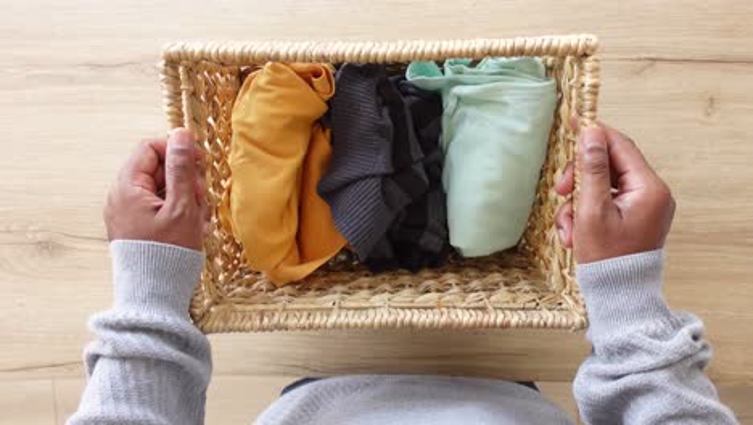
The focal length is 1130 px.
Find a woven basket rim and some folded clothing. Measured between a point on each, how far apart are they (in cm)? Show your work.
Woven basket rim: pixel (375, 50), depth ≈ 102.8 cm
Folded clothing: pixel (282, 171), depth ≈ 112.9 cm
Difference across the image ≈ 14.1 cm
Depth difference = 112.9 - 102.8 = 10.1 cm
Distance = √(difference across the image² + depth difference²) = √(14.1² + 10.1²) = 17.3 cm
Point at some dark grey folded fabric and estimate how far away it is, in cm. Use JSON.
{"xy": [386, 169], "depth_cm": 113.0}
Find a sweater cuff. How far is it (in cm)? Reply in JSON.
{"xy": [625, 293], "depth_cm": 100.3}
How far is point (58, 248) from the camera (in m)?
1.37
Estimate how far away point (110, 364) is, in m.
0.98
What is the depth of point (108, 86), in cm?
135.9
